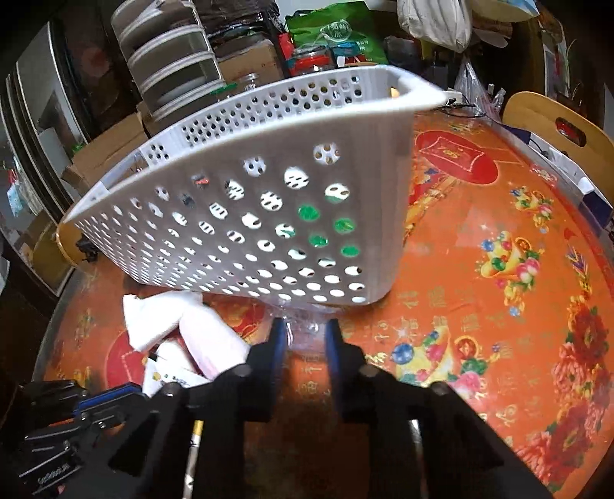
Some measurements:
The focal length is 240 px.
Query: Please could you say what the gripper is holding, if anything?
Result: Nothing, it appears empty
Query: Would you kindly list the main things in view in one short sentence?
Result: There is a white perforated basket on an orange-red floral table covering, with a pale pink and white item, a wooden chair back, stacked grey trays, a green bag and black gripper jaws.
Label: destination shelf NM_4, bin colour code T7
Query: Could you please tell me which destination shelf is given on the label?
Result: Shelf NM_4
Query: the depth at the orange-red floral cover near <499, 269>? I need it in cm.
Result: 13.5
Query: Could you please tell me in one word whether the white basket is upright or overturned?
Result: Upright
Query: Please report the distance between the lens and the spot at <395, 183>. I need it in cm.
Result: 7.2
